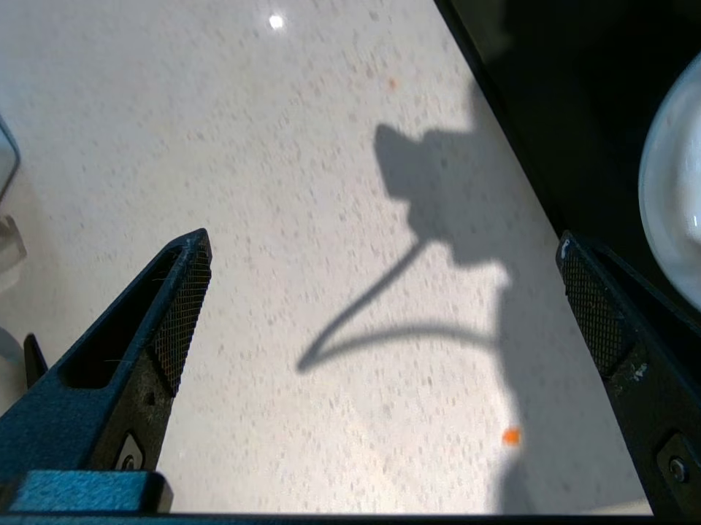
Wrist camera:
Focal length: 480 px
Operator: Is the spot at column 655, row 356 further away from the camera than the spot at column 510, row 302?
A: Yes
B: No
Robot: B
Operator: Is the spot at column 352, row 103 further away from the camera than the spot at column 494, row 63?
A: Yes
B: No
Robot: A
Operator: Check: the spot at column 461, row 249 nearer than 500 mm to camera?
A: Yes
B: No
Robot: A
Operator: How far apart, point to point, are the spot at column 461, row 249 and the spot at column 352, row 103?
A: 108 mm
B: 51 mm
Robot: A
